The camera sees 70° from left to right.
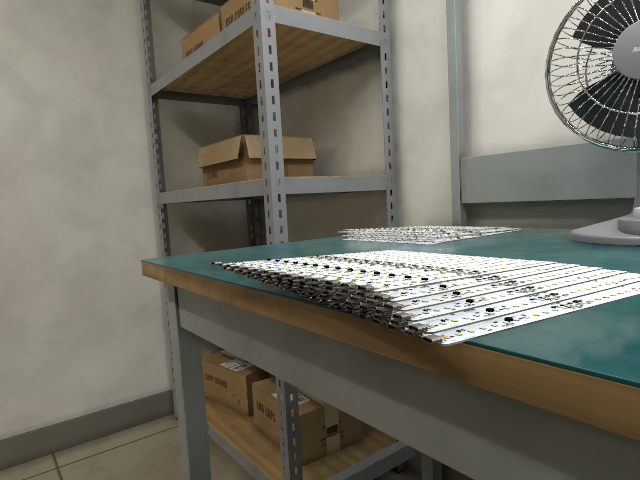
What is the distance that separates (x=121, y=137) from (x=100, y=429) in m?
1.095

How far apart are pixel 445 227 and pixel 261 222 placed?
110.4cm

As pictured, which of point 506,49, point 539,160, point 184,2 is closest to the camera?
point 539,160

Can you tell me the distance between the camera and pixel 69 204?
161.3 cm

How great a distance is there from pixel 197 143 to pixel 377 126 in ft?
2.819

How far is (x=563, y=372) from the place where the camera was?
0.742 feet

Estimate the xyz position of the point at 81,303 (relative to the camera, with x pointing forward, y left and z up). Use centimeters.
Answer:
(164.8, 86.6, -23.1)

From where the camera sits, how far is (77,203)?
5.342 ft

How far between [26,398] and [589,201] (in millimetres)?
1789

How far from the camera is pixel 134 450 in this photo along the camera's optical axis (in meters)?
1.591

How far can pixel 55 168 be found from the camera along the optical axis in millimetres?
1583

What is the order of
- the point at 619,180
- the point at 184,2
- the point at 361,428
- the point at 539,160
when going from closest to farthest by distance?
the point at 619,180 < the point at 539,160 < the point at 361,428 < the point at 184,2

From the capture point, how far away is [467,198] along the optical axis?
109.0 cm

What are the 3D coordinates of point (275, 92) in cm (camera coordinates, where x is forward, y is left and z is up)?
(106.3, 10.4, 34.5)

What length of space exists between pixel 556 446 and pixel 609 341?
0.239ft

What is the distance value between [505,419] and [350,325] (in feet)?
0.408

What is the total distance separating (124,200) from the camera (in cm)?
172.4

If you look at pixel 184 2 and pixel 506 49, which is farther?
pixel 184 2

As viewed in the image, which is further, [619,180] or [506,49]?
[506,49]

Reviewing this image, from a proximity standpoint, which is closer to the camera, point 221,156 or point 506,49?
point 506,49

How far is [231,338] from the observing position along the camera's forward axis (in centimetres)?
62.4

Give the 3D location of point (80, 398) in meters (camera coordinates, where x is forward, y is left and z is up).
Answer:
(1.657, 0.875, -0.579)

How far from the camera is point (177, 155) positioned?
72.46 inches
